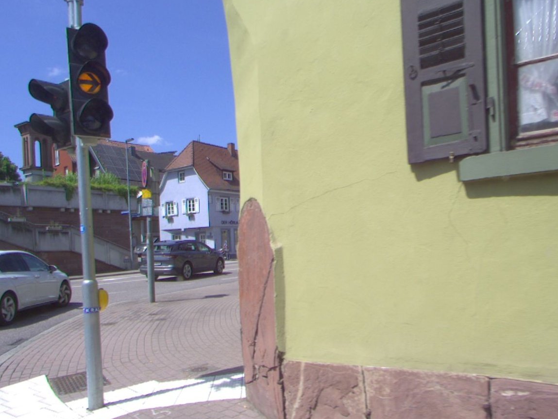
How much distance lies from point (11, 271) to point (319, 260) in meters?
9.06

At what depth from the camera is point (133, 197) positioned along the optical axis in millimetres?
35730

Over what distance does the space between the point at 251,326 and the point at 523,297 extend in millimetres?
5821

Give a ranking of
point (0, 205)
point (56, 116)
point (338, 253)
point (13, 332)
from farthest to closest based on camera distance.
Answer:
point (0, 205)
point (13, 332)
point (56, 116)
point (338, 253)

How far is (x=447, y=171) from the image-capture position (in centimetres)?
279

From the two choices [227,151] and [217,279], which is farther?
[227,151]

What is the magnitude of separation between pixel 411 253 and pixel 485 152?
2.37 ft

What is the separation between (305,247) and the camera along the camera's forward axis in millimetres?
3418

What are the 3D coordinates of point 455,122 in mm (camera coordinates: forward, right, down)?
(2708, 1022, -483)

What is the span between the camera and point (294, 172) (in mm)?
3483

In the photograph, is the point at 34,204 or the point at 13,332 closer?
the point at 13,332

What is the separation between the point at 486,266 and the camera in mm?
2629

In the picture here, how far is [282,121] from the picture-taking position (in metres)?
3.55

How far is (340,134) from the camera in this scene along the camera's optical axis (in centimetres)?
324

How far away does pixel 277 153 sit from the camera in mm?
3564

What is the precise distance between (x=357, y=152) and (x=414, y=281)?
89 centimetres

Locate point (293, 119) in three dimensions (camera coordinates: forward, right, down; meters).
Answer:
(3.49, 0.11, -0.62)

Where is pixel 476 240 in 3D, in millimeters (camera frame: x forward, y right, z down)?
(2679, 1156, 169)

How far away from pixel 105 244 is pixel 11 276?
21.6 meters

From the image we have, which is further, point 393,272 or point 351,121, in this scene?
point 351,121

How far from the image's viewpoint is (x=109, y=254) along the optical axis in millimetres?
31098

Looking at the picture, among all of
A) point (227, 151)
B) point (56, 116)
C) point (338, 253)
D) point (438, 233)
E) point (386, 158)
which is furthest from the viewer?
point (227, 151)

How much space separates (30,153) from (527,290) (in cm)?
3818
